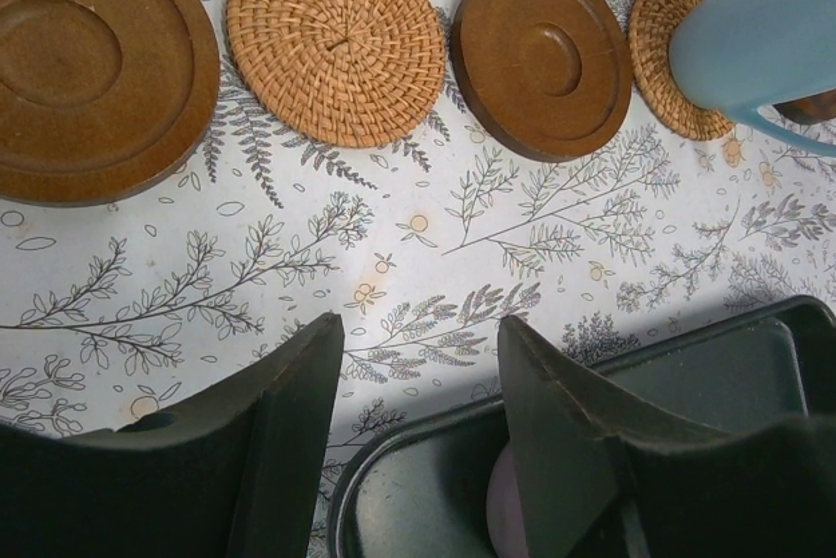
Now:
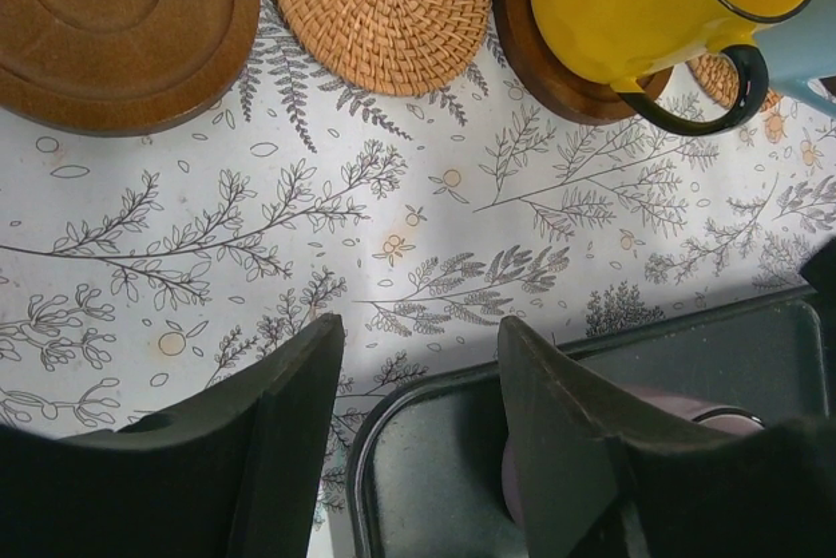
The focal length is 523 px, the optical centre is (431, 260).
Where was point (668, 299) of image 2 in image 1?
[642, 326]
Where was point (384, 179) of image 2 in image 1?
[352, 230]
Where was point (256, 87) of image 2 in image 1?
[220, 149]
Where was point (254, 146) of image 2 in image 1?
[221, 206]
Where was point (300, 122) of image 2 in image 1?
[265, 179]
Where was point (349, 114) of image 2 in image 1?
[314, 168]
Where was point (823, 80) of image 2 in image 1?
[776, 106]
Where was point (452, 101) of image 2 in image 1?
[415, 148]
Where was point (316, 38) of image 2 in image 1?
[277, 97]
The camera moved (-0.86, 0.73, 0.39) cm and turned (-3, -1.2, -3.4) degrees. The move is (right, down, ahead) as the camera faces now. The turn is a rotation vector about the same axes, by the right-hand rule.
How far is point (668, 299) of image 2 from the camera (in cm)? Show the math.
In image 1: (642, 326)
Lens distortion: small
Corrected for the turn = (642, 326) rotated by (3, 1.2, 3.4) degrees = (650, 312)
Shift in x = 650 - 668 = -18 px
Pixels from centre = 650 - 431 = 219 px
Depth = (focal length × move right - pixels from centre × move ahead) / shift = (523 × (-0.86) - 219 × 0.39) / (-18) = (-449.78 - 85.41) / (-18) = -535.19 / (-18) = 29.7 cm
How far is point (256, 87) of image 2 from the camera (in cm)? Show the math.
In image 1: (220, 149)
Lens distortion: small
Corrected for the turn = (220, 149) rotated by (3, 1.2, 3.4) degrees = (238, 109)
Shift in y = 109 - 87 = 22 px
Pixels from centre = 109 - 260 = -151 px
Depth = (focal length × move down - pixels from centre × move ahead) / shift = (523 × 0.73 - (-151) × 0.39) / 22 = (381.79 - (-58.89)) / 22 = 440.68 / 22 = 20.0 cm
